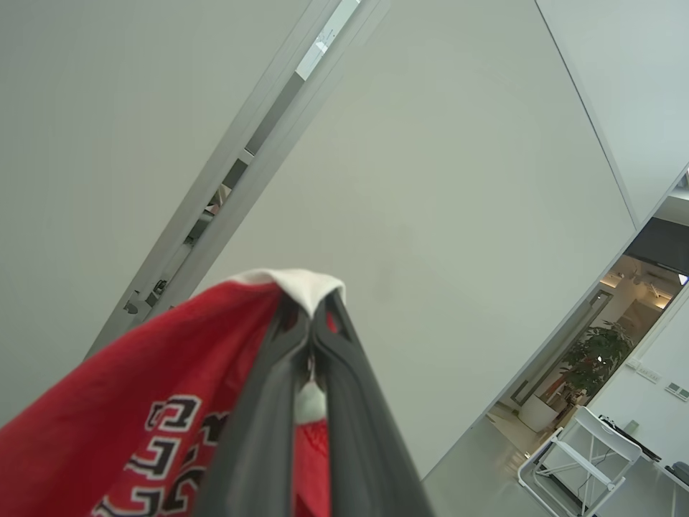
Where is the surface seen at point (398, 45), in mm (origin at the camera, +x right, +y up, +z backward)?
(80, 316, -529)

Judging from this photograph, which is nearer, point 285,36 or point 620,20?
point 285,36

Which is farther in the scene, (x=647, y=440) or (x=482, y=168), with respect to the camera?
(x=647, y=440)

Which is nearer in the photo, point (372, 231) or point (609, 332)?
point (372, 231)

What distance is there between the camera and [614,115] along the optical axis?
32.75 inches

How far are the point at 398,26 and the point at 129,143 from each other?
1.353ft

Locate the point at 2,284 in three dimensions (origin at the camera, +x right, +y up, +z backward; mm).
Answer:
(-450, -35, -400)

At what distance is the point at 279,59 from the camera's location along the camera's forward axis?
0.458 m

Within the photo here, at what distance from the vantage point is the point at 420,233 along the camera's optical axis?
70.4cm

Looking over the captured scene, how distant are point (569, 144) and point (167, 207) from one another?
81.7 centimetres

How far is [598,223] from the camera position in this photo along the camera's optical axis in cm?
98.6

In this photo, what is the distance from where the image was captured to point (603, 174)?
0.908m

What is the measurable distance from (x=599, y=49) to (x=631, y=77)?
150mm

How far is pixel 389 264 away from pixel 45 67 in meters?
0.594

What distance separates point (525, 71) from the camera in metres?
0.662

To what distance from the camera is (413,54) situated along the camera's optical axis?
0.546 metres

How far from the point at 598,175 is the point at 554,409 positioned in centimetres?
468.6

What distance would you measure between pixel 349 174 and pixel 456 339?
0.541 metres

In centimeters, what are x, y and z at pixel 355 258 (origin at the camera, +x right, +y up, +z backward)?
(2.0, -0.1, -65.6)

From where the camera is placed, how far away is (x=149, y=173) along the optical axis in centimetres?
43.7

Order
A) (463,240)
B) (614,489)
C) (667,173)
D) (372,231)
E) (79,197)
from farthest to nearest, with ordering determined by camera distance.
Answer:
(614,489) → (667,173) → (463,240) → (372,231) → (79,197)

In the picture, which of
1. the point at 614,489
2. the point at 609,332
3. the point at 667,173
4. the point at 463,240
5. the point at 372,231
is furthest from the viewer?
the point at 609,332

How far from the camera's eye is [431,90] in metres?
0.586
